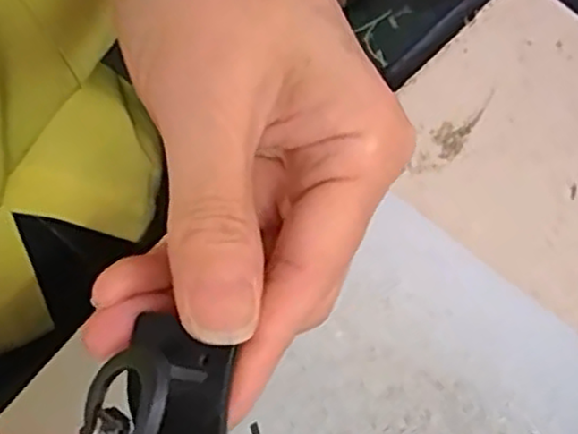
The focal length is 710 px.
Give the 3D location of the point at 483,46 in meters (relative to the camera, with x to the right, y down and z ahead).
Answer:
(0.074, -0.064, 0.271)

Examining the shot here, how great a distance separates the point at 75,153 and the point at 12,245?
5.0 cm

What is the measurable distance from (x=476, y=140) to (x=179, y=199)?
141 millimetres

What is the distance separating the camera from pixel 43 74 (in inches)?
10.67

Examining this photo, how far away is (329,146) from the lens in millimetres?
161

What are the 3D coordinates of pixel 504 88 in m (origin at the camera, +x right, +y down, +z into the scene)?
(0.081, -0.048, 0.265)

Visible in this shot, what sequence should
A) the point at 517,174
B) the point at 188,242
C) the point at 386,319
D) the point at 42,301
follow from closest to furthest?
1. the point at 188,242
2. the point at 386,319
3. the point at 517,174
4. the point at 42,301

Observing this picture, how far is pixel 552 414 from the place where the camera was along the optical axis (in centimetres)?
20.6

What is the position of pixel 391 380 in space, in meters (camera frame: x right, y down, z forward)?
(0.032, 0.051, 0.215)

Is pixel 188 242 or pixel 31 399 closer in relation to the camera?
pixel 188 242

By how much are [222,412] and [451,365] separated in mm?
92

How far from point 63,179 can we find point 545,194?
0.676 feet

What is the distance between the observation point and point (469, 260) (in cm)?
22.4

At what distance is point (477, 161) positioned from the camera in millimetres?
257

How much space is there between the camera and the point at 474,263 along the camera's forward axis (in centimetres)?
22.4

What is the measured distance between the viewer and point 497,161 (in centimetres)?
25.6

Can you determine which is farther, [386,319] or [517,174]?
[517,174]

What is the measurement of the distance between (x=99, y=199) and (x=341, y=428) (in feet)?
0.580

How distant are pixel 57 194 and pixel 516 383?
21.6 cm

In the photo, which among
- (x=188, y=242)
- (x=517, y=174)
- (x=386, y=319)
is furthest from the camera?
(x=517, y=174)

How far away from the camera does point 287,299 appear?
156 mm

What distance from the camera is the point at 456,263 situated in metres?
0.224
